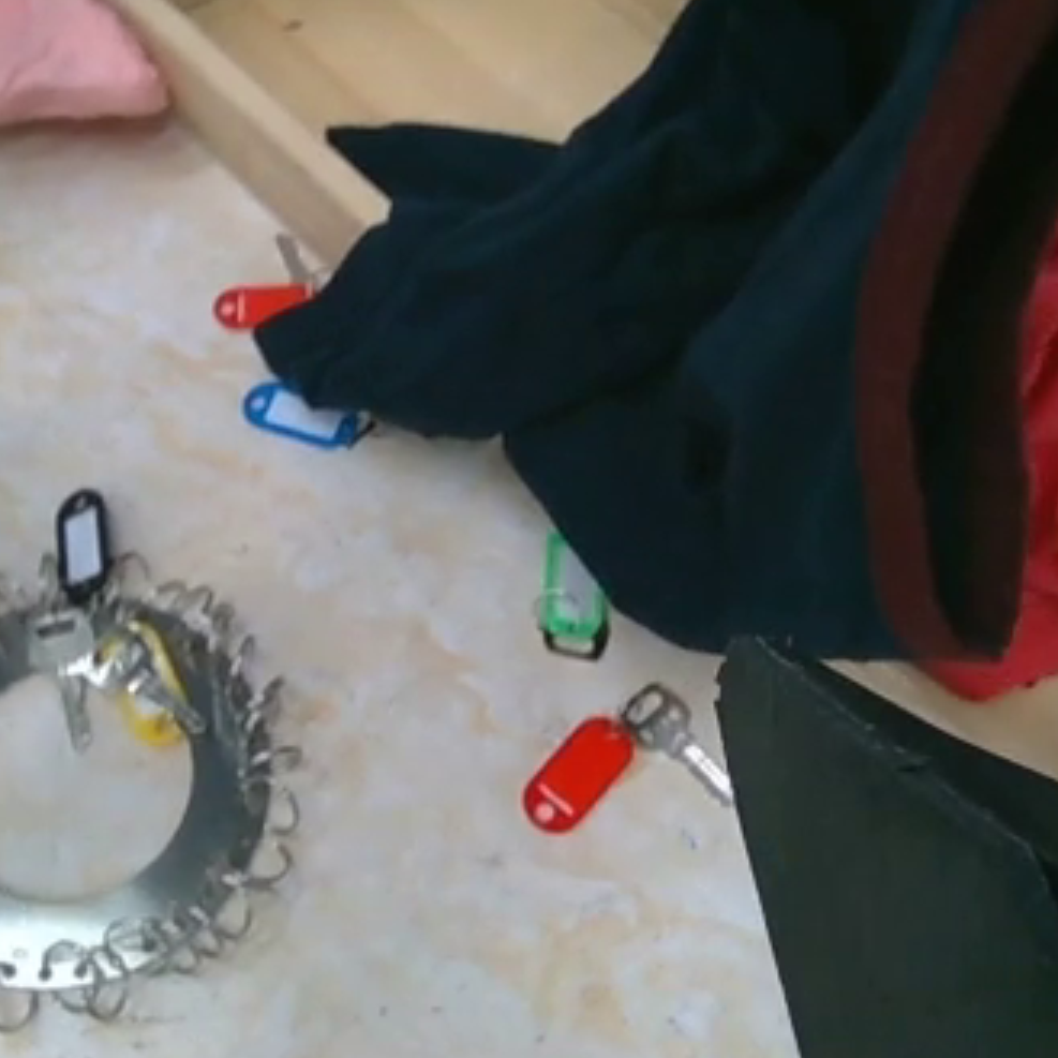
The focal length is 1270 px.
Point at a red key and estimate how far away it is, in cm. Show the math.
Position in the image: (590, 763)
Opposite edges: (533, 823), (622, 726)
Size in the image = √((622 - 533)² + (823 - 726)²) = 132 px
Real size ≈ 4.7 cm
Distance = focal length · real size / size in the image = 1270 · 4.7 / 132 = 45.2 cm
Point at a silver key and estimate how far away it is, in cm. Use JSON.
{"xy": [660, 718], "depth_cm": 45.6}
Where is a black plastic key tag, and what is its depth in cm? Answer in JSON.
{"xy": [82, 522], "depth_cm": 48.8}
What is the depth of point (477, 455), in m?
0.512
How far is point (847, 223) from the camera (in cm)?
28.1
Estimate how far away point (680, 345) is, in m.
0.448
